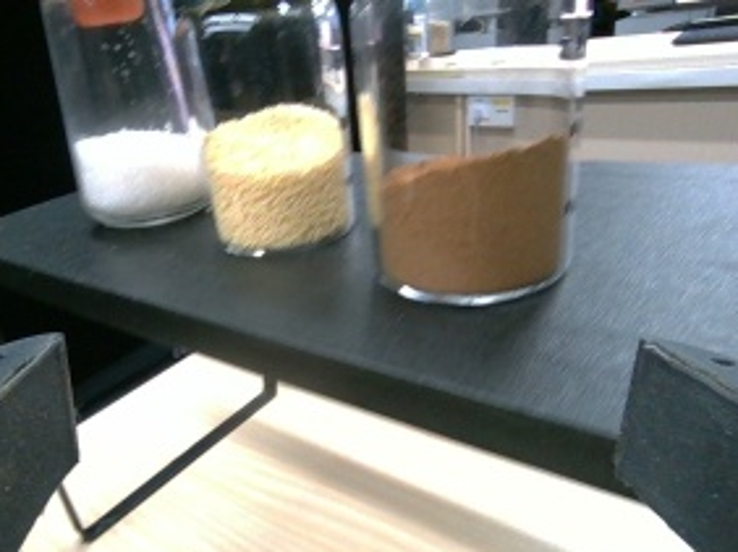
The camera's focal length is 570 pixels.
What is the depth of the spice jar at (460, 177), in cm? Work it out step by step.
Real span ≈ 6.4 cm
Opposite edges: (454, 302), (468, 51)
Span in the image = √((468 − 454)² + (302 − 51)²) = 251 px
Depth = focal length × real span ÷ span in the image = 570 × 6.4 ÷ 251 = 14.5 cm
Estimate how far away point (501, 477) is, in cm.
39.0
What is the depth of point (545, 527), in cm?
34.9
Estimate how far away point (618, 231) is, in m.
0.189
